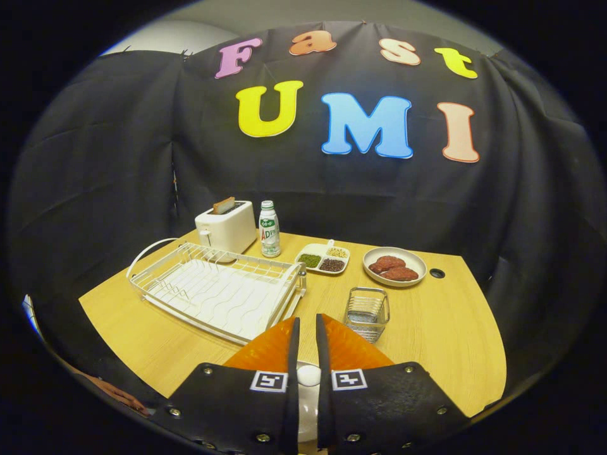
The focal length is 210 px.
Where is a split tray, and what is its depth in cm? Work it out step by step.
Location: (323, 258)
Edges: (300, 251), (348, 261)
Size in the image = √((348 - 300)² + (261 - 251)²) = 49 px
Real size ≈ 16.0 cm
Depth = focal length × real size / size in the image = 210 × 16.0 / 49 = 68.6 cm
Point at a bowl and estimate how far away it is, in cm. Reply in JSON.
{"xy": [369, 263], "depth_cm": 62.0}
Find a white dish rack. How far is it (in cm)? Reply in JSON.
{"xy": [217, 294], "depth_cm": 45.2}
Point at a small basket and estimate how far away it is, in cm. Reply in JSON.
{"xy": [366, 313], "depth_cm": 38.9}
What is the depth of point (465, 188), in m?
0.632
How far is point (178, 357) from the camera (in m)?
0.261
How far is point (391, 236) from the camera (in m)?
0.802
